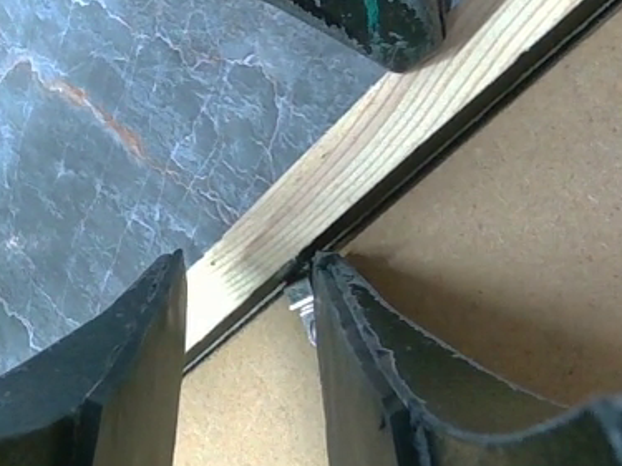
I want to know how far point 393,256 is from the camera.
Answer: 14.6 centimeters
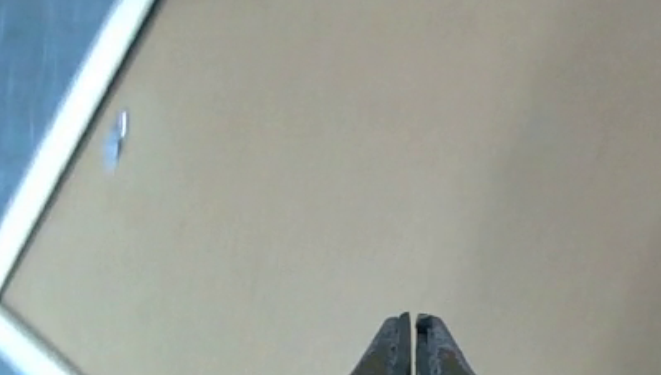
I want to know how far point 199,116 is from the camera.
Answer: 31.6 centimeters
